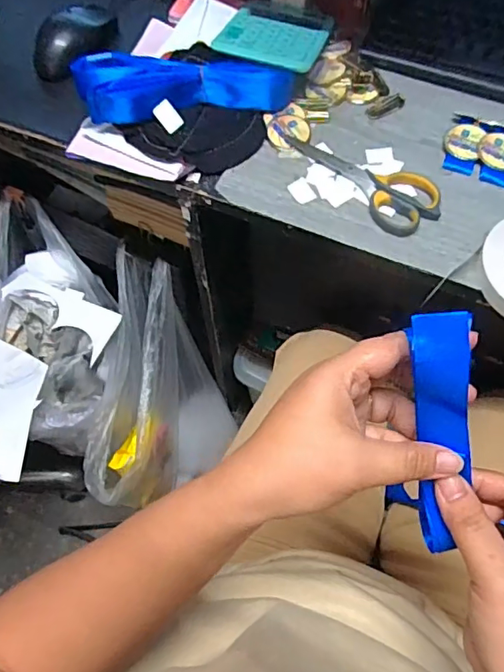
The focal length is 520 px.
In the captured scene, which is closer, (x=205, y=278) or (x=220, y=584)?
(x=220, y=584)

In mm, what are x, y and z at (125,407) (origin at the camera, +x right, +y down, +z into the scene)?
(-175, 100, 710)

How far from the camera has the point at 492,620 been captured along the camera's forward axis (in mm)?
233

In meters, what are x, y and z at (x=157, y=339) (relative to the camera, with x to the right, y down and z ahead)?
(-0.121, 0.007, 0.663)

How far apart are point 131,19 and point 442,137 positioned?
0.381 meters

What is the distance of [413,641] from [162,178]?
1.494ft

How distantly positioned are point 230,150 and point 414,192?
18.3cm

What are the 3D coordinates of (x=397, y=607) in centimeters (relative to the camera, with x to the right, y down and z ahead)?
(11.9, 22.1, 39.7)

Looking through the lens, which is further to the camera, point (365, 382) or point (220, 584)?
point (220, 584)

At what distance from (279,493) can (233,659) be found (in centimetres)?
9.1

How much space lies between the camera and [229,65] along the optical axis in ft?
1.782

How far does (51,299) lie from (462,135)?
20.46 inches

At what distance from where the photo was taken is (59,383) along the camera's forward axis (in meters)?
0.653

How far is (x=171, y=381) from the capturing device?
0.721 meters

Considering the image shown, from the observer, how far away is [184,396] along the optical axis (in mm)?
783

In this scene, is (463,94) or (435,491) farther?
(463,94)

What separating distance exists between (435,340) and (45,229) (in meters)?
0.601

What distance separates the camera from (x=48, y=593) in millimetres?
282

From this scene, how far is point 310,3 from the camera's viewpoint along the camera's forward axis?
2.088ft

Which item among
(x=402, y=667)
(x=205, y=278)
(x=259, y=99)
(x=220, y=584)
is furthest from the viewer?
(x=205, y=278)

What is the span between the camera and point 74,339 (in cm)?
67.5

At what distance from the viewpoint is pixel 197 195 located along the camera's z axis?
512 mm

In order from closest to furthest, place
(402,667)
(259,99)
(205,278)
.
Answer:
1. (402,667)
2. (259,99)
3. (205,278)
